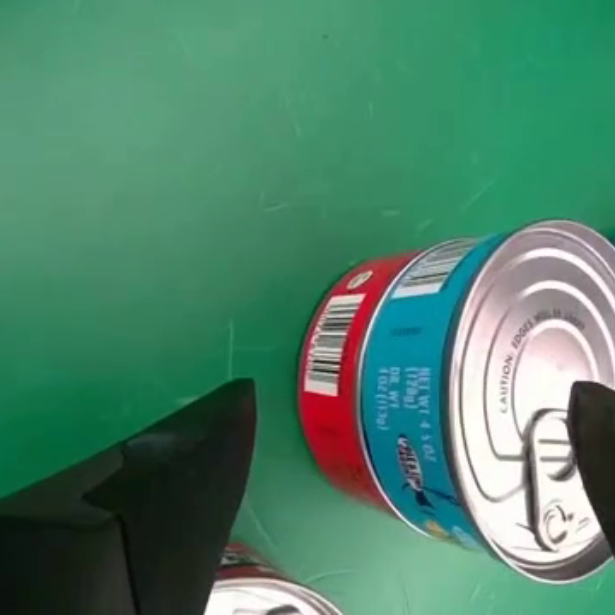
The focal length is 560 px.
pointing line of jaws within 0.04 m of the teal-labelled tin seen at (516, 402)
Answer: yep
